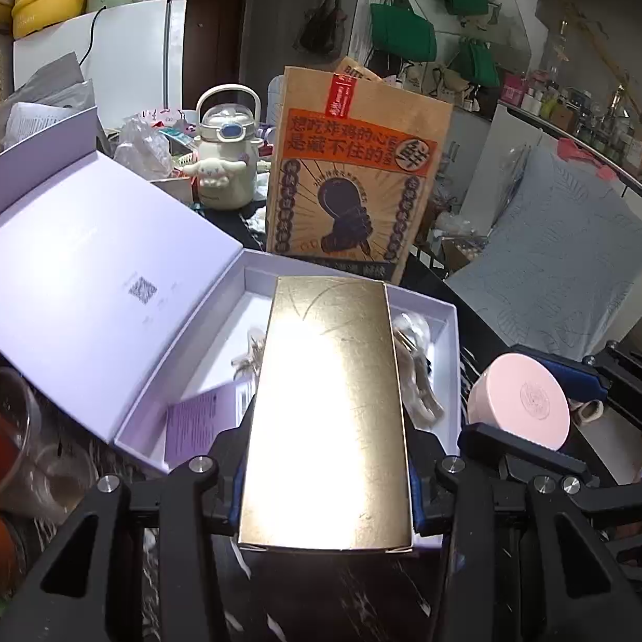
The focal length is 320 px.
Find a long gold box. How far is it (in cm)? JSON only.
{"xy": [326, 411], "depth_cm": 8.7}
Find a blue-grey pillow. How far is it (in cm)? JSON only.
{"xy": [558, 250], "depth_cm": 62.8}
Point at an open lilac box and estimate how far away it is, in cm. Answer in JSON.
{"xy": [451, 364], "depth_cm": 25.9}
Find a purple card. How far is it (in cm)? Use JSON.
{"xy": [200, 421], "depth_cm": 20.2}
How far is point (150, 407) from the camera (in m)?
0.200
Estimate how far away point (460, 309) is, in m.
0.385
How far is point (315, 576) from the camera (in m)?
0.169
